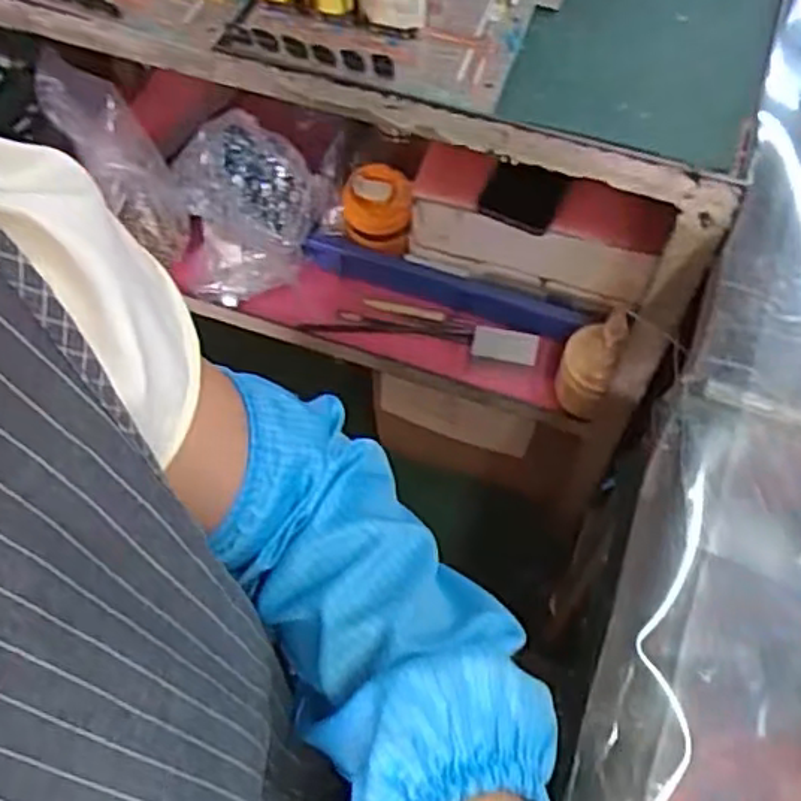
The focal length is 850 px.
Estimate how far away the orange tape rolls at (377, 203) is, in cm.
98.0
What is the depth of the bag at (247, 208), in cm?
99.3
